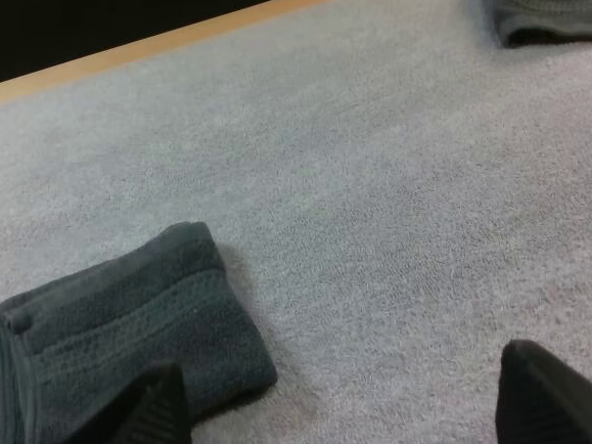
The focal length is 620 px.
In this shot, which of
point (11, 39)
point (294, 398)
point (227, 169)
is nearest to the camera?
point (294, 398)

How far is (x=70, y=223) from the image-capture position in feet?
1.485

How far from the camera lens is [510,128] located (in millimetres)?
431

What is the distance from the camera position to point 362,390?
315 millimetres

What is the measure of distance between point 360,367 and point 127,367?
0.122 metres

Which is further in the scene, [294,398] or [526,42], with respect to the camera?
[526,42]

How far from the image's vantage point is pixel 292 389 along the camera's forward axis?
0.323m

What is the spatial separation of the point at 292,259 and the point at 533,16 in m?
0.278

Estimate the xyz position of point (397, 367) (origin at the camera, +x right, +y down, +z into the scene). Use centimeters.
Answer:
(5.2, 7.5, 32.0)

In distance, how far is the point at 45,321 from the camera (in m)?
0.354

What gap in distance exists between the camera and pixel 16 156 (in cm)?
52.6

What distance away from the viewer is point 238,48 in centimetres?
57.5

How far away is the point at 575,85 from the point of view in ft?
1.479

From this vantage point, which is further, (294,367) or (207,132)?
(207,132)

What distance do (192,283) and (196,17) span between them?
0.413 m

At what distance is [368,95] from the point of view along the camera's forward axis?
48.9cm

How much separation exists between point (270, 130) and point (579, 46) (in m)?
0.246

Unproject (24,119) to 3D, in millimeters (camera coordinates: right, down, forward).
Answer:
(-241, -91, 564)

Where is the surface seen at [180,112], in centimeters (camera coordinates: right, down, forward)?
(-9.6, -9.1, 52.3)

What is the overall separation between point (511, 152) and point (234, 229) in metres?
0.190

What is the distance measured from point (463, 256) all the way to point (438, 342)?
0.199 feet

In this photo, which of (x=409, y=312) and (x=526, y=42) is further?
(x=526, y=42)

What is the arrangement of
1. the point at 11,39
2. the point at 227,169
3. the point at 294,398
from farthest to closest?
the point at 11,39
the point at 227,169
the point at 294,398
